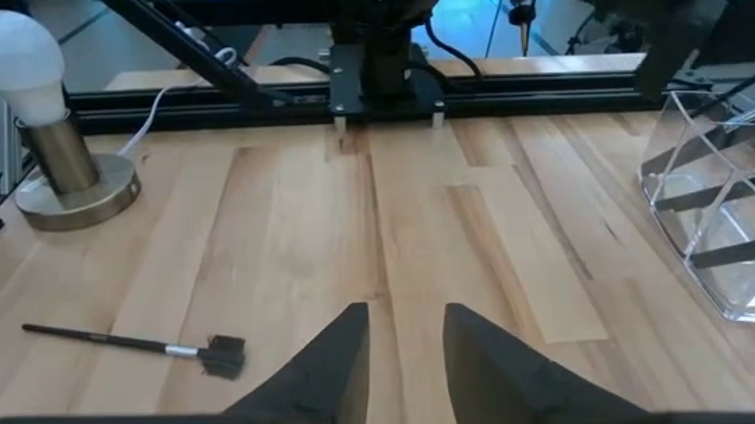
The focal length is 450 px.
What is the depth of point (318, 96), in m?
0.507
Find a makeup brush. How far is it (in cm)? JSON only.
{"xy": [221, 356], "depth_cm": 27.1}
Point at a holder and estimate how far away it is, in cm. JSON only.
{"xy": [81, 187], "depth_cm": 37.6}
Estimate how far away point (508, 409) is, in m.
0.070
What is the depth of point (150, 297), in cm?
31.2
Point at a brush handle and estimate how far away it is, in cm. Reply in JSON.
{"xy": [140, 345], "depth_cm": 27.9}
